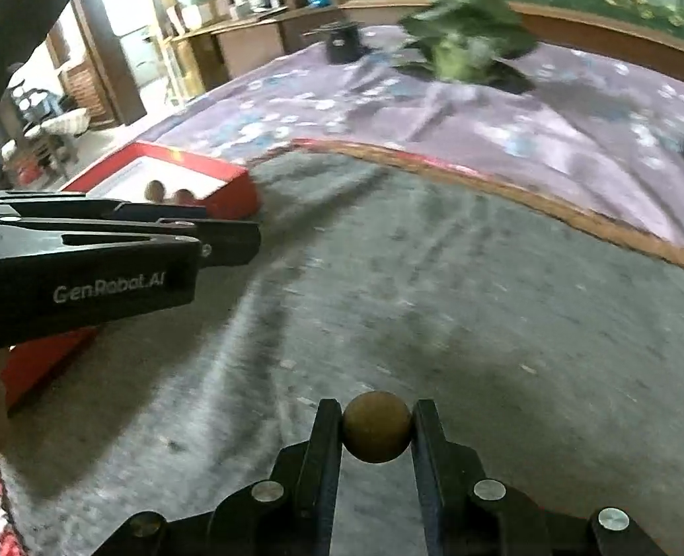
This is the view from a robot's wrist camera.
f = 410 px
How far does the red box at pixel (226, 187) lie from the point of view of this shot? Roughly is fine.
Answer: 26 centimetres
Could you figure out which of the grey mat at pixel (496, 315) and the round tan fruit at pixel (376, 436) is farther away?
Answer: the grey mat
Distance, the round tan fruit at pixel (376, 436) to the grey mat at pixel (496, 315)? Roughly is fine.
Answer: 11 centimetres
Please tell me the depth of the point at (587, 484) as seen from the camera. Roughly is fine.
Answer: 12 centimetres
